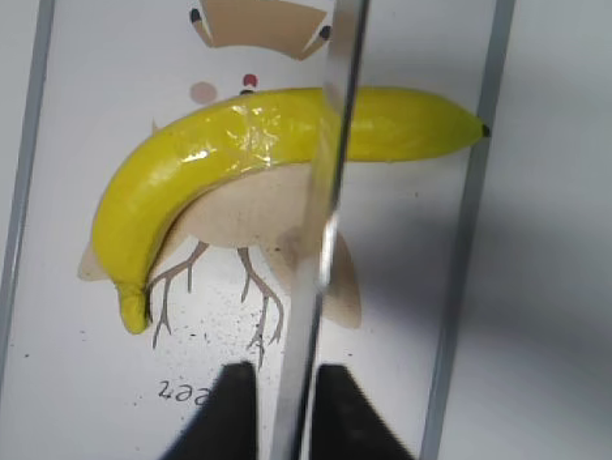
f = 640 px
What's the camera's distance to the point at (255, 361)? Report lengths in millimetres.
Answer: Depth: 308 millimetres.
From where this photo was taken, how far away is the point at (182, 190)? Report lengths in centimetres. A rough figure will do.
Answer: Its depth is about 28 centimetres.
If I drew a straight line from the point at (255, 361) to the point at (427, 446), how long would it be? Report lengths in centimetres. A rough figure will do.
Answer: I'd say 9 centimetres.
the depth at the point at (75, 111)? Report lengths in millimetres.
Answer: 312 millimetres or so.
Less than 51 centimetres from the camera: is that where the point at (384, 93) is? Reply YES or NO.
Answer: YES.
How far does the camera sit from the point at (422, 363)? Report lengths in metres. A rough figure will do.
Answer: Close to 0.30 metres.
